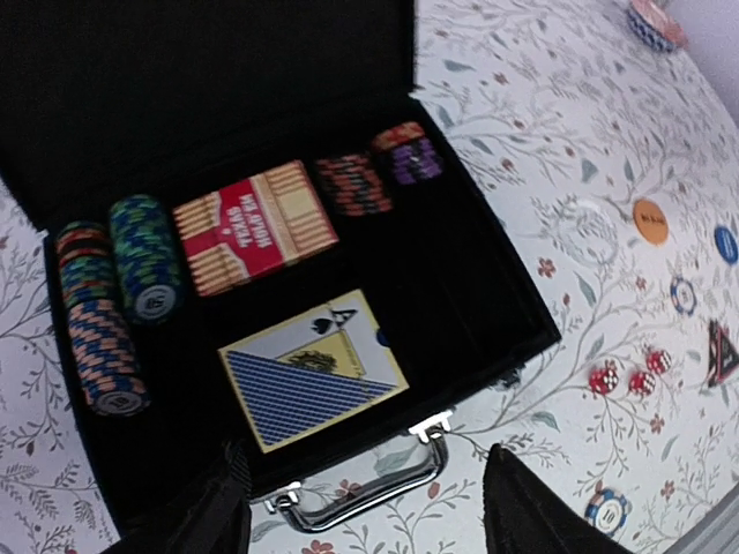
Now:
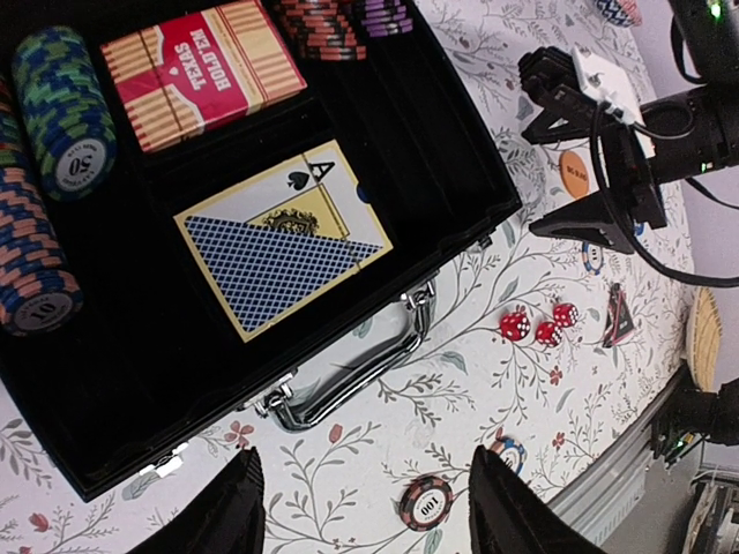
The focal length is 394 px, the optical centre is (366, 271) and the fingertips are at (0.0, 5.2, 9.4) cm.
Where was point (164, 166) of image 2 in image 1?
[219, 306]
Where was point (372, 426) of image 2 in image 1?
[467, 483]
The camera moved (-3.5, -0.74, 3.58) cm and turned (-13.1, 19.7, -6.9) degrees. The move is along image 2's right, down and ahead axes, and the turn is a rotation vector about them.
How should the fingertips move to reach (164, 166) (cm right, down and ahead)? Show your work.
In image 1: (219, 306)
Lens distortion: too large to triangulate
Depth by eye ≈ 15.9 cm
Right of the camera ≈ -9.2 cm
Down from the camera ≈ -4.8 cm
Offset = (right, down, depth) − fingertips = (-9.2, -4.8, 15.9) − (0.0, 5.2, 9.4) = (-9.2, -10.0, 6.5) cm
Between the fingers? no
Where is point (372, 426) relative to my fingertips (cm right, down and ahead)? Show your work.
In image 1: (467, 483)
Lens distortion: too large to triangulate
Depth by eye ≈ 21.9 cm
Right of the camera ≈ 0.4 cm
Down from the camera ≈ 9.1 cm
Offset = (right, down, depth) − fingertips = (0.4, 9.1, 21.9) − (0.0, 5.2, 9.4) = (0.4, 3.9, 12.5) cm
Between the fingers? no
